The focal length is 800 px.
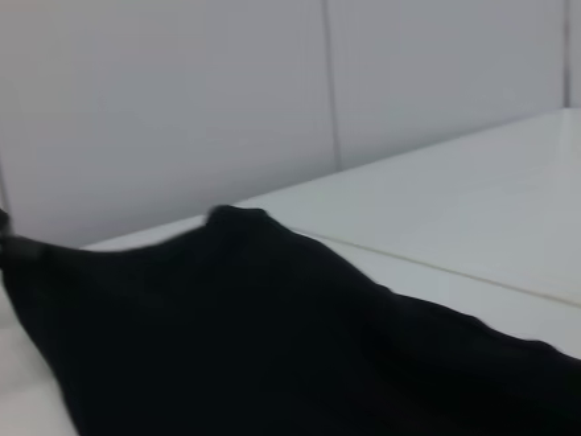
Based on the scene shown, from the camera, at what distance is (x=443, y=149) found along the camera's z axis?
40.12 inches

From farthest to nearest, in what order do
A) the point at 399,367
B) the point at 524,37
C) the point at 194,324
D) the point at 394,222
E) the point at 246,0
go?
the point at 524,37
the point at 246,0
the point at 394,222
the point at 194,324
the point at 399,367

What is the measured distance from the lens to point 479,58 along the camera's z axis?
107.5cm

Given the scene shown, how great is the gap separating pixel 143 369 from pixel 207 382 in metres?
0.046

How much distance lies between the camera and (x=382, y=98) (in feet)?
3.298

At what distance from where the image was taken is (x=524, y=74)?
1122 millimetres

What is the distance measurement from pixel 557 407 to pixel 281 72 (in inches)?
24.59

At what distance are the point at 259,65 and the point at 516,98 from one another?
1.368 feet

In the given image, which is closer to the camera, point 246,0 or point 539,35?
point 246,0

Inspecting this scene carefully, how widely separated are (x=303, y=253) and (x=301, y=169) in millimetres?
399

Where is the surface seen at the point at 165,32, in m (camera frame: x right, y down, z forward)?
(-0.131, -0.195, 0.839)

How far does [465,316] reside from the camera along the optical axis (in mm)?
481

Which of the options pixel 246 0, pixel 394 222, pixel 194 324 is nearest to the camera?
pixel 194 324

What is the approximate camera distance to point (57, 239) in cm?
82.8

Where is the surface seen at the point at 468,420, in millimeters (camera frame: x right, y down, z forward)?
(84, 96, 380)

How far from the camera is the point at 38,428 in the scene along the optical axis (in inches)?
16.91

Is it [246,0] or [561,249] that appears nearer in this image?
[561,249]

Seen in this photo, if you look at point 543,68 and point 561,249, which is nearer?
point 561,249

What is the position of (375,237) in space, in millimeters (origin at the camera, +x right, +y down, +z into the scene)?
(74, 17, 694)

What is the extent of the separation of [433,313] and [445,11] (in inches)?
25.44

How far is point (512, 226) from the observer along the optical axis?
0.675 meters

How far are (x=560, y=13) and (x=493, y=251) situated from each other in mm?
643

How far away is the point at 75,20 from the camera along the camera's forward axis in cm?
78.9
